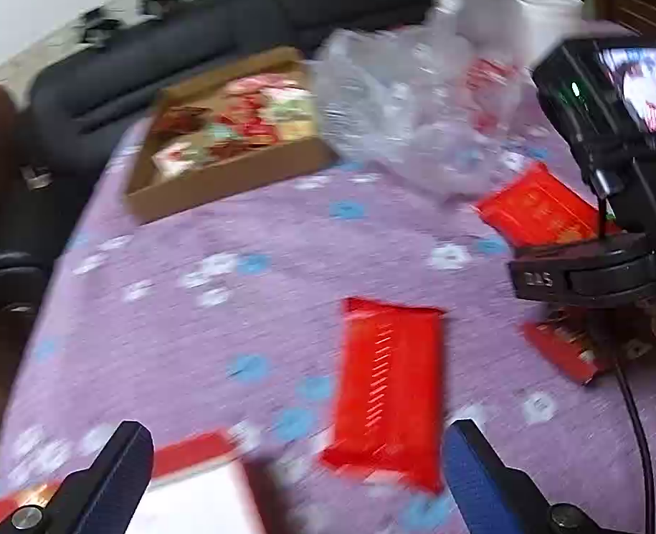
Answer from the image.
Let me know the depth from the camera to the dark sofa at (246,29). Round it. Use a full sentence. The dark sofa at (246,29) appears at a camera distance of 127 cm.
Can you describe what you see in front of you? I see a table with a purple flowered cloth, holding red packets, a cardboard box of colourful wrapped items and some clear plastic bags, with a dark sofa behind it and another device on the right.
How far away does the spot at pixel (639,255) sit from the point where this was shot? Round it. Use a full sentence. The distance between the camera and the spot at pixel (639,255) comes out to 12 cm.
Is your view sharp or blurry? Somewhat blurry
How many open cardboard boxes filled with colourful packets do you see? There is one open cardboard box filled with colourful packets.
